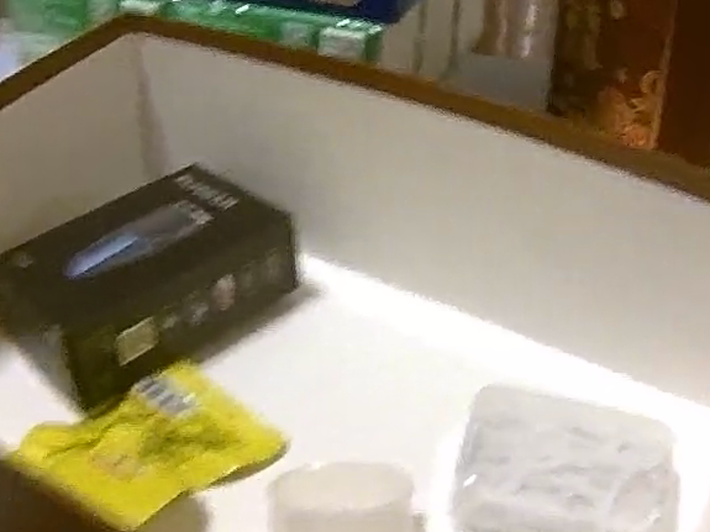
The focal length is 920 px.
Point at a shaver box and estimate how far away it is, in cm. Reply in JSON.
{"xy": [169, 267], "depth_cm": 40.5}
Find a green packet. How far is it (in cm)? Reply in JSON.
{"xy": [61, 10], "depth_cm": 55.7}
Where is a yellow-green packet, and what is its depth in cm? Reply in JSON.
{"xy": [177, 433], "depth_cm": 38.3}
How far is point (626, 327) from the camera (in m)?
0.392
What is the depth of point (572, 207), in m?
0.372
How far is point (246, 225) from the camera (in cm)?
42.5
